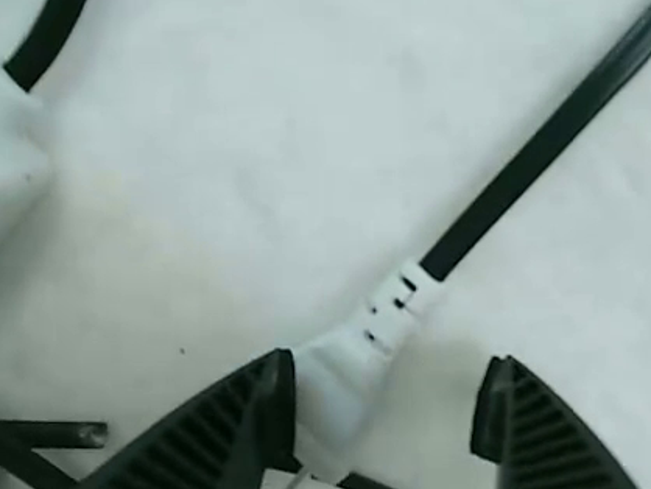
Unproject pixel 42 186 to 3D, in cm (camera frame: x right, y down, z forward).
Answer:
(-5.1, -1.0, 12.9)

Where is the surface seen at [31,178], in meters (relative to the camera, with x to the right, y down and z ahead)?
(-0.051, -0.011, 0.125)

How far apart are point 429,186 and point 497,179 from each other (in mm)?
12

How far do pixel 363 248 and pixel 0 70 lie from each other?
0.226 feet

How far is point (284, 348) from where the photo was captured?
5.38 inches

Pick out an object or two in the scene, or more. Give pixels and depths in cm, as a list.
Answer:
- tabletop (214, 59): 12.3 cm

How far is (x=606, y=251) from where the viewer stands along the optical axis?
0.13 m

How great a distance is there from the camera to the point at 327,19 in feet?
0.39

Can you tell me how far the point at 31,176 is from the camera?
12.5cm

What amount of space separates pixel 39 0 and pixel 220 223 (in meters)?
0.05

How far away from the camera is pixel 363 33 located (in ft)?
0.39

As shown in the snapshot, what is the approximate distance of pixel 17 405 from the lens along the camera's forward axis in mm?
145

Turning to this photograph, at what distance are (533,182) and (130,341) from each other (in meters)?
0.08

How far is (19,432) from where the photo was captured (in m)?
0.14

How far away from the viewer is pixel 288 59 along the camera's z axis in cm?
12.2
